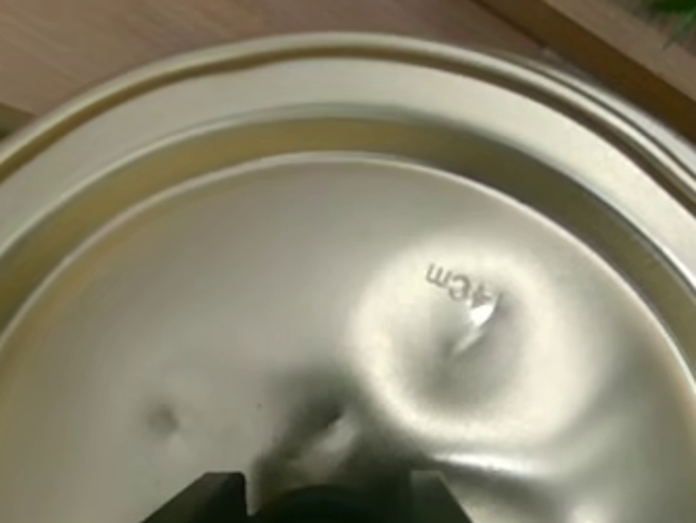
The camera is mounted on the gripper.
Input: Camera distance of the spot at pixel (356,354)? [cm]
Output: 13.7 centimetres
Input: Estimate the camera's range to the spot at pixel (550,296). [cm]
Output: 13.1 centimetres
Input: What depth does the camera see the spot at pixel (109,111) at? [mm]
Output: 129 millimetres
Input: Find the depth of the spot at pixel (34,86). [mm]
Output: 211 millimetres
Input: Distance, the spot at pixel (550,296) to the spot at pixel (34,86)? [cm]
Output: 14.6 centimetres
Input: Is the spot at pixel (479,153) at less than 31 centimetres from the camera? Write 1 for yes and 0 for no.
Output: 1
